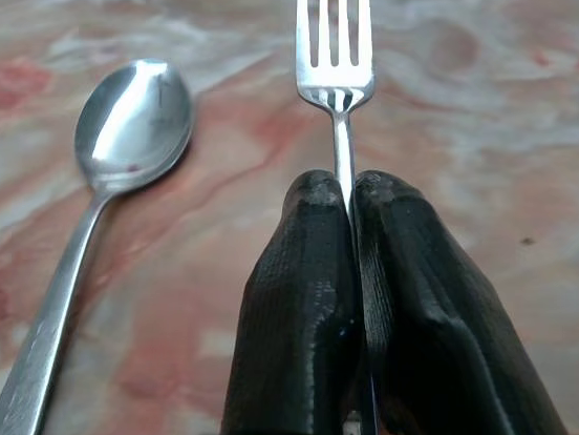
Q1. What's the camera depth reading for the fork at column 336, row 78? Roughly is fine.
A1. About 6 inches

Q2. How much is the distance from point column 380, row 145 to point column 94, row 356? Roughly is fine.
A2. About 4 inches

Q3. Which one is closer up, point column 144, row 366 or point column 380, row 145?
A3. Point column 144, row 366

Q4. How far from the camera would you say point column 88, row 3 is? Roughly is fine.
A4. About 9 inches

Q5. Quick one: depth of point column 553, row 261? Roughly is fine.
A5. About 5 inches

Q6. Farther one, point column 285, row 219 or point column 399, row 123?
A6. Point column 399, row 123

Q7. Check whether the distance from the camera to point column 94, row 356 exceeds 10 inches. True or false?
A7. False

